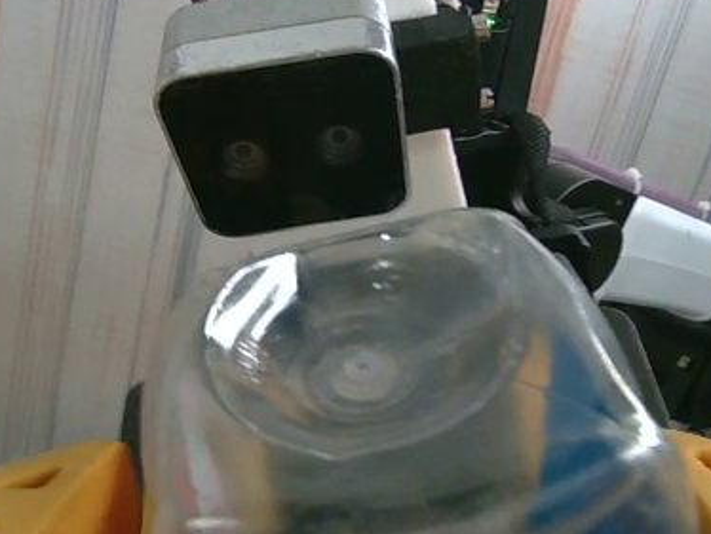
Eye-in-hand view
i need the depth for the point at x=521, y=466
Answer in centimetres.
about 6.9 centimetres
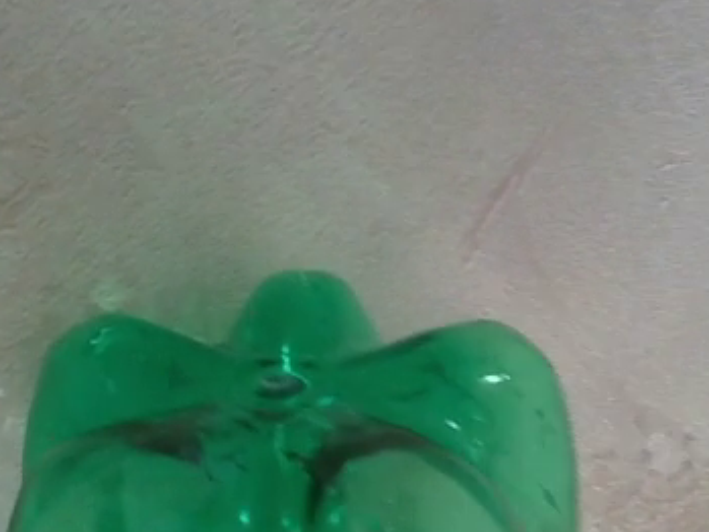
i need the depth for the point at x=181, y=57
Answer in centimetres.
about 9.6 centimetres
